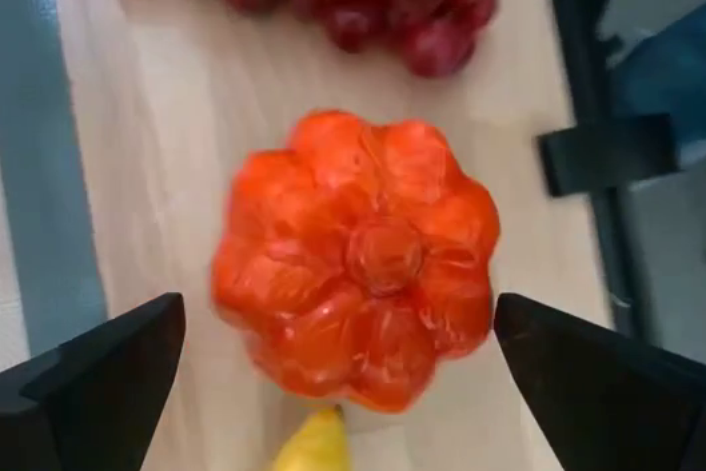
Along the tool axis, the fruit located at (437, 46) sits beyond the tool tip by 0.065 m.
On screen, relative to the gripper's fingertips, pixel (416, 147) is higher.
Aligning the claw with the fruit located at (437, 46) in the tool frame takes 0.037 m to the right and 0.068 m up.
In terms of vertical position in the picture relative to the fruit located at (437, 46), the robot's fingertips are further down.
